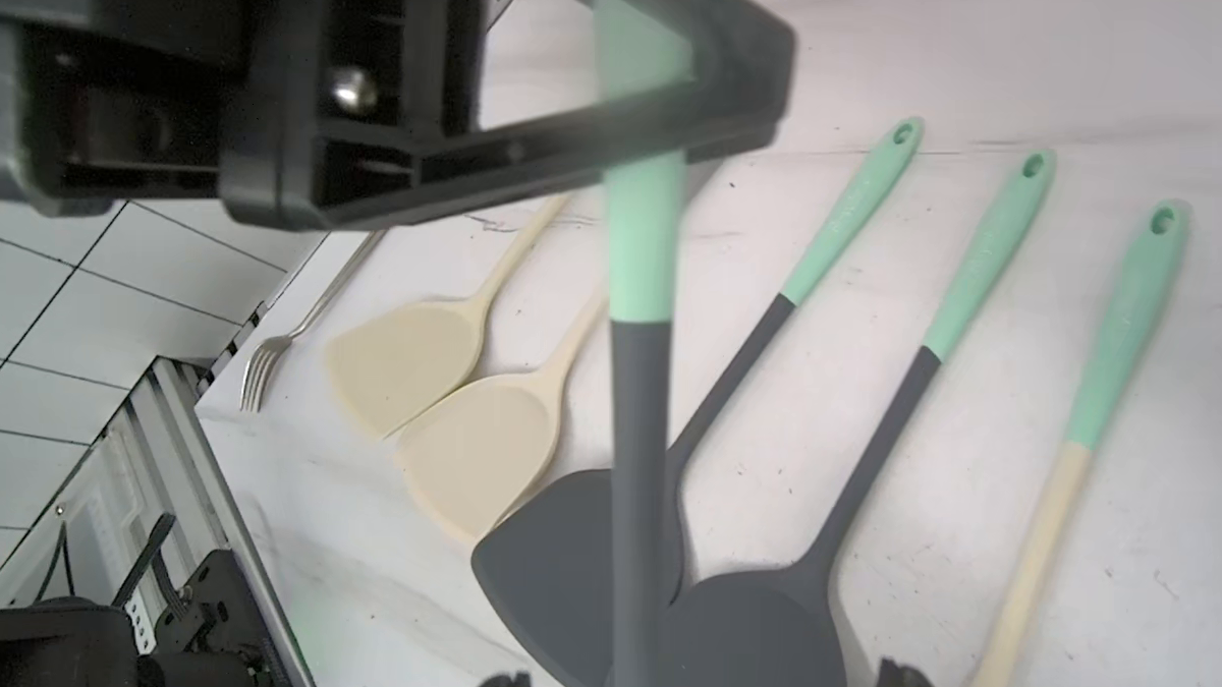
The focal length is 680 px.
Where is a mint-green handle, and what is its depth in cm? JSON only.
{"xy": [1004, 224], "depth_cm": 33.3}
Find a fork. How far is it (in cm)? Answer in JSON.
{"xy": [271, 347], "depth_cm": 52.5}
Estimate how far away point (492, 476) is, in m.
0.38
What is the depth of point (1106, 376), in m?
0.30
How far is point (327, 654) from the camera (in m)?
0.42
